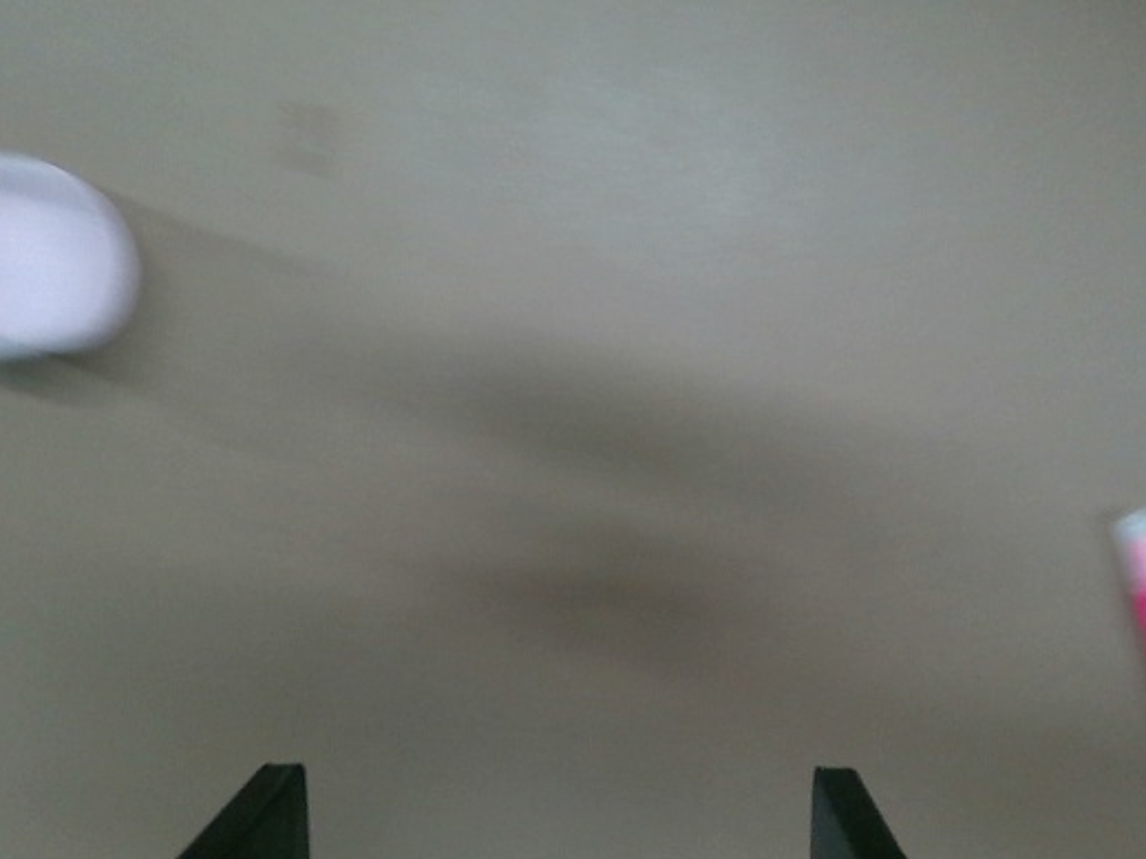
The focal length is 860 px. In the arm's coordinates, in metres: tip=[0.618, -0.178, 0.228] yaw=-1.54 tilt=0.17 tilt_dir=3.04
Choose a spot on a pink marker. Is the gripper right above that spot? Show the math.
Pink marker: at (1142, 535)
Going straight down, the gripper lands at: (604, 468)
Gap right in the image ≈ 0.248 m
Gap up in the image ≈ -0.037 m
Image right, in the arm's axes = (cos(yaw), sin(yaw)) = (cos(-1.54), sin(-1.54)) = (0.031, -1.000)
Image up, in the arm's axes = (-sin(yaw), cos(yaw)) = (1.000, 0.031)
Move = gap right × image right + gap up × image up = 0.248 × (0.031, -1.000) + (-0.037) × (1.000, 0.031) = (-0.029, -0.249) m
New position = tip + move = (0.618, -0.178) + (-0.029, -0.249) = (0.589, -0.427) m
Distance to move = √((-0.029)² + (-0.249)²) = 0.251 m
Lined up (within 0.02 m)? 0.251 ≥ 0.02, so no
